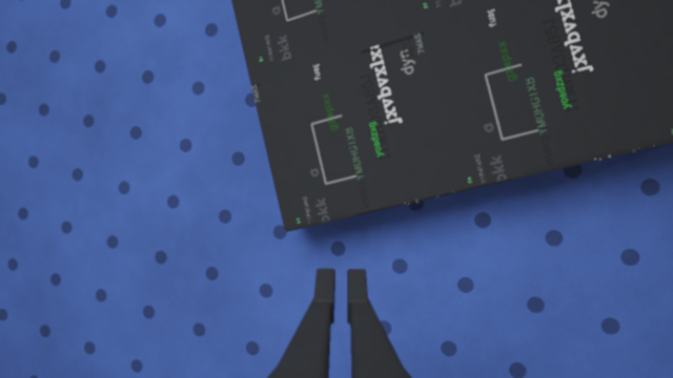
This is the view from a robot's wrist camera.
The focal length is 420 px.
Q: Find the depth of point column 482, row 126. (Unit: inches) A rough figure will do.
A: ~7 inches
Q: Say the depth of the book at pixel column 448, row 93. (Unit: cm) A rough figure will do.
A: ~19 centimeters
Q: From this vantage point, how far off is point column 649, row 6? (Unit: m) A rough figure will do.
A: ~0.17 meters
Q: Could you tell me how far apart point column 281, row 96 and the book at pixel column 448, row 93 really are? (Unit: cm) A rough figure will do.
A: ~8 centimeters
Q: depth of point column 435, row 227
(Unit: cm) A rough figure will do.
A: ~22 centimeters
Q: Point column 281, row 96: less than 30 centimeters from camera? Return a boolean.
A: True
